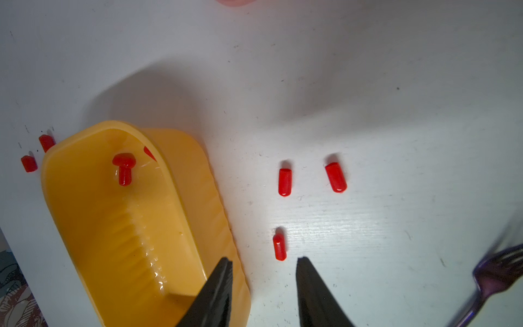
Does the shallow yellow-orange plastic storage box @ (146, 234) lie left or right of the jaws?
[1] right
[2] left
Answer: 2
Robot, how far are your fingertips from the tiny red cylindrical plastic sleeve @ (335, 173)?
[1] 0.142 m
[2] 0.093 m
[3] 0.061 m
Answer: 2
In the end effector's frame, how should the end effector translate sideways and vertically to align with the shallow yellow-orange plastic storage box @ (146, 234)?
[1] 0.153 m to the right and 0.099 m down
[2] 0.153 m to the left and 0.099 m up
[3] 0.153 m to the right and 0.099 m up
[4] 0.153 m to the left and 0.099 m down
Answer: 4
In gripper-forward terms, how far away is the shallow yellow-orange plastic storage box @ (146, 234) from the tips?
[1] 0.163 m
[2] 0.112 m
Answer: 2
